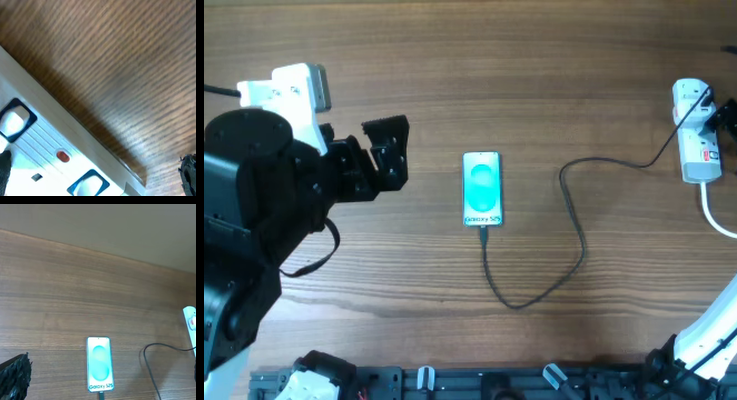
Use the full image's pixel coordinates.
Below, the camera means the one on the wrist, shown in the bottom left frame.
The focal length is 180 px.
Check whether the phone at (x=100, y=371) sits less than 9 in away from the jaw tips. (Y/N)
N
